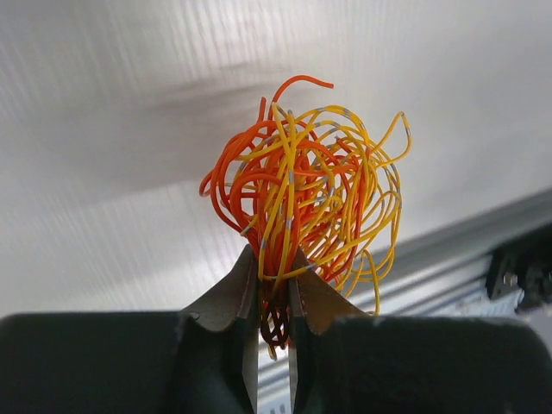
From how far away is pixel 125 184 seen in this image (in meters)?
0.174

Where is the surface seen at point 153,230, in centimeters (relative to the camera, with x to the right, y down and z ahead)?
(-6.5, 0.6, 19.2)

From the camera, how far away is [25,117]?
0.479 feet

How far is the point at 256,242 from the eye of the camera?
11.9cm

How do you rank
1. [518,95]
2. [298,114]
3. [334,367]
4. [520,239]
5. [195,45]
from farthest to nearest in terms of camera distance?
[520,239] → [518,95] → [298,114] → [195,45] → [334,367]

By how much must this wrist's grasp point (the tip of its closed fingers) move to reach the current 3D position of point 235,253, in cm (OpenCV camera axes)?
(-1.9, 0.4, 7.0)

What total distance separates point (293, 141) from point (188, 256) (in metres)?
0.122

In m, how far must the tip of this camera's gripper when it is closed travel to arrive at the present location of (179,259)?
0.078

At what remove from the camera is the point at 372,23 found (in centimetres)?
17.5

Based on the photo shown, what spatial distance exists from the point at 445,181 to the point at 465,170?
0.063 ft

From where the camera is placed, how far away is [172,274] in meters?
0.211

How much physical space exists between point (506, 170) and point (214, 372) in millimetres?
312

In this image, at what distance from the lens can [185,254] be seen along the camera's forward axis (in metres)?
0.207

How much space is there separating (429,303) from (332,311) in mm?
297

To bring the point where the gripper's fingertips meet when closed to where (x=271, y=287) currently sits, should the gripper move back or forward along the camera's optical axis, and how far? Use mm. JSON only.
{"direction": "back", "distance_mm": 40}

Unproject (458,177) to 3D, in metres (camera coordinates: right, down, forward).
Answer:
(0.149, -0.034, 0.255)

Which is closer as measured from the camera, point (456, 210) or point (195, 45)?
point (195, 45)

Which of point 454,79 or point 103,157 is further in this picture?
point 454,79

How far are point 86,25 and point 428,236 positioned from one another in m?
0.270

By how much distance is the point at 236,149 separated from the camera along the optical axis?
11.9 centimetres

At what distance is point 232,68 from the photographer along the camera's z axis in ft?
0.536

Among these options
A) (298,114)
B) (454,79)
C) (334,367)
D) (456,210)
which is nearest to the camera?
(334,367)

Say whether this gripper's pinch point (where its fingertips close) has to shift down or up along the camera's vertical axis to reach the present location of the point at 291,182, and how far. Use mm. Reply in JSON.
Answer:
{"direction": "up", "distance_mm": 29}

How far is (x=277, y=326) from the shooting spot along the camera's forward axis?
0.111 m

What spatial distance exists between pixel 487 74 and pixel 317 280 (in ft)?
0.698

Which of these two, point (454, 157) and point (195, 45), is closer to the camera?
point (195, 45)

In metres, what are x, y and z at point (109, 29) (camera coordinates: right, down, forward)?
(-0.067, -0.081, 0.140)
